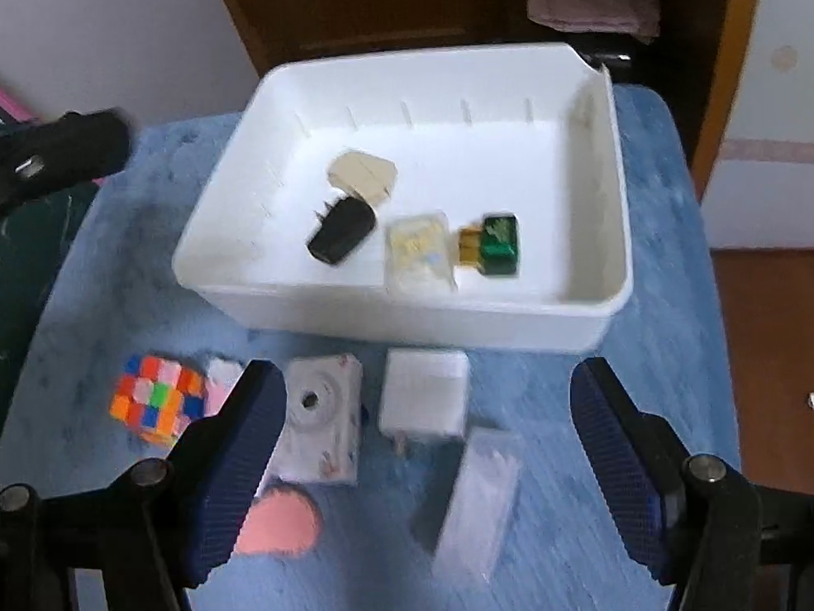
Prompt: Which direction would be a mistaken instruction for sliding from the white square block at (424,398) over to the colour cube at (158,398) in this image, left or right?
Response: right

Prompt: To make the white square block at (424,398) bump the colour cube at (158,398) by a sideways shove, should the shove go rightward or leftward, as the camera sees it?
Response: leftward

